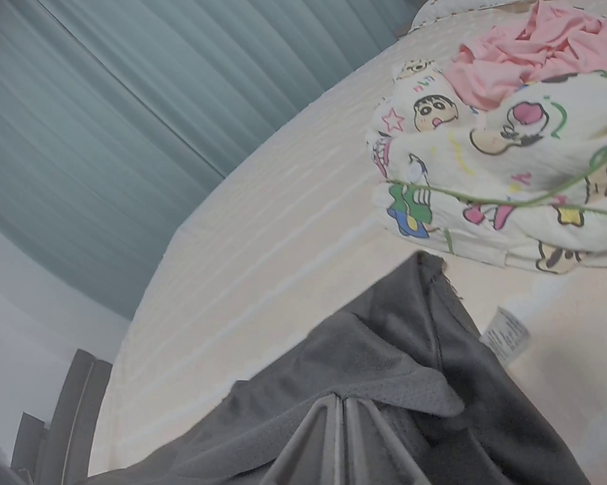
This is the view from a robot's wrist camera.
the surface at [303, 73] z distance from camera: 1.28 m
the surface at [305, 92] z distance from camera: 1.33 m
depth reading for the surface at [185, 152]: 1.42 m
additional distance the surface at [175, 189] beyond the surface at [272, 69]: 0.27 m
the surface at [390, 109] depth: 0.22 m
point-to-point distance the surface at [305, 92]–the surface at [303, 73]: 0.10 m
